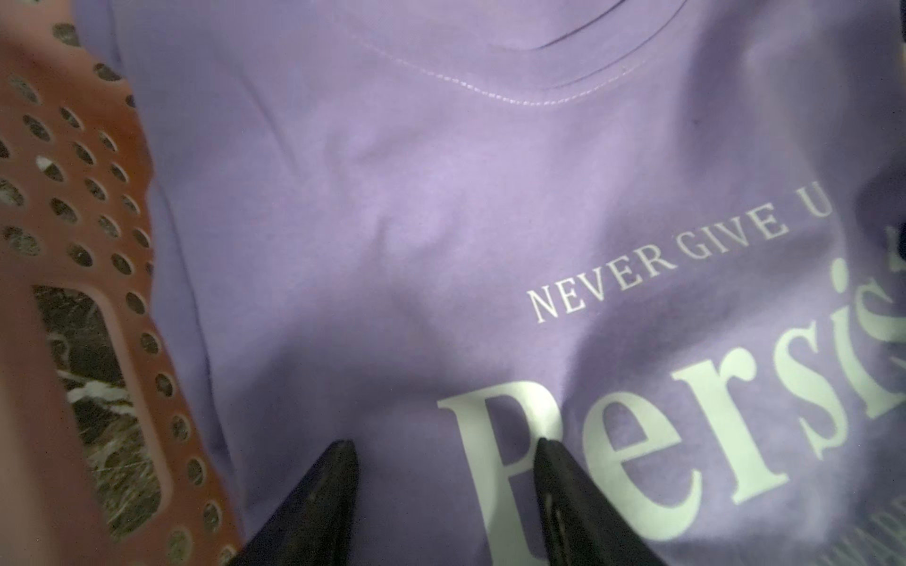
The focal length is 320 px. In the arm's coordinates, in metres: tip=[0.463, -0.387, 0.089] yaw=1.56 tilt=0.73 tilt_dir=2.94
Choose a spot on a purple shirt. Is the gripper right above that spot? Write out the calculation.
Purple shirt: at (392, 221)
Where the gripper would land: (446, 454)
Error right in the image: about -0.018 m
Error up in the image: about 0.067 m
Image right, in the arm's axes = (cos(yaw), sin(yaw)) = (cos(1.56), sin(1.56)) = (0.011, 1.000)
Image up, in the arm's axes = (-sin(yaw), cos(yaw)) = (-1.000, 0.011)
Move = error right * image right + error up * image up = -0.018 * (0.011, 1.000) + 0.067 * (-1.000, 0.011) = (-0.067, -0.017) m
Target = tip + move = (0.463, -0.387) + (-0.067, -0.017) = (0.396, -0.404) m
Length of the move = sqrt((-0.067)^2 + (-0.017)^2) = 0.069 m
Lined up (within 0.02 m)? 0.069 >= 0.02, so no
